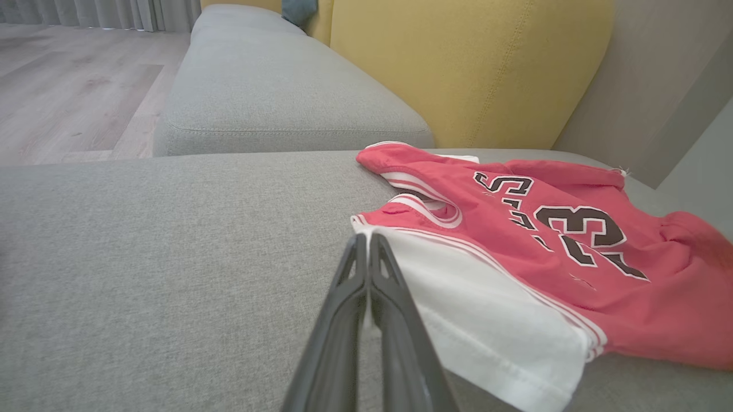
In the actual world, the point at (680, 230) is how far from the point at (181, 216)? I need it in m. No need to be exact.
0.48 meters
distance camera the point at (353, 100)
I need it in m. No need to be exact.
0.60 meters
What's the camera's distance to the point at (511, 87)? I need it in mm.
555 millimeters
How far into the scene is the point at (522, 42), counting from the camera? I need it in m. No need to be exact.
0.51 meters
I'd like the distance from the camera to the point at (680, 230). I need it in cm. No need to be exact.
27 centimeters
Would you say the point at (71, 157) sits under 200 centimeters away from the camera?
Yes
